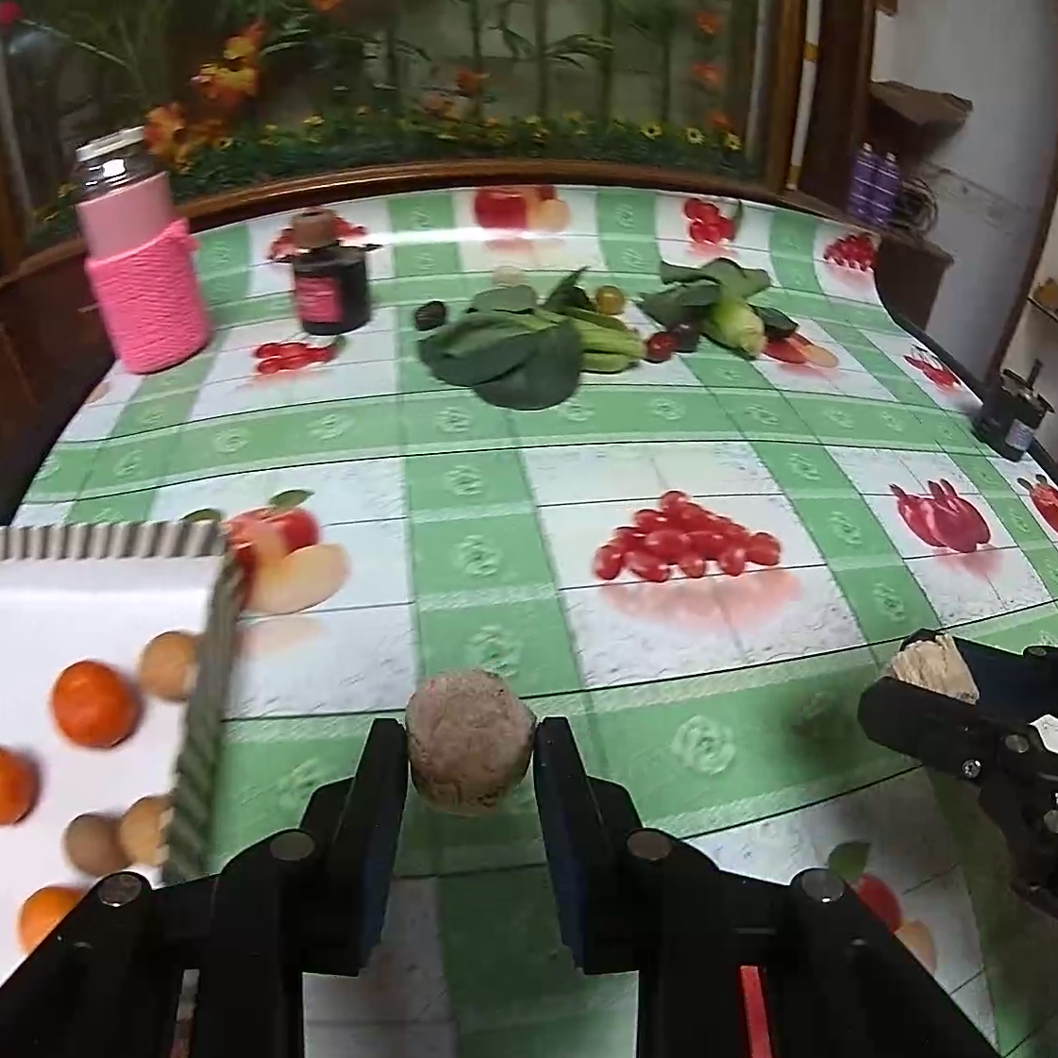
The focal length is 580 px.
1. Would the round brown fruit at (x=469, y=748) turn out too wide for fingers spreading to 4.9 centimetres?
No.
2. Depth relative to the camera, the round brown fruit at (x=469, y=748) vs the dark jar at (x=332, y=284): closer or farther?
Closer.
3. Which way along the image's horizontal axis does the round brown fruit at (x=469, y=748) need to go to meet the pink jar at (x=143, y=260)? Reply with left or right.
Left.
4. Give the horizontal direction the dark jar at (x=332, y=284) has to move in to be centred in the image.
Right.
5. Is the pink jar at (x=143, y=260) a place that the round brown fruit at (x=469, y=748) reaches by moving closer to the camera or farther from the camera?
Farther.
